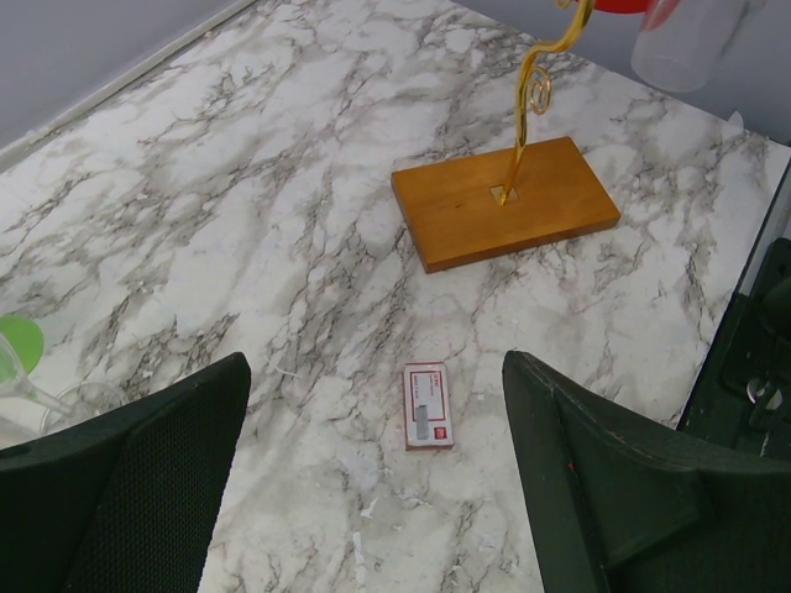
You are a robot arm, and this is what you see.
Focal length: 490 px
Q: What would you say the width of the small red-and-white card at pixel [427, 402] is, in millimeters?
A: 37 millimeters
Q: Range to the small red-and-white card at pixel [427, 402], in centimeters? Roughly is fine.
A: 40 centimeters
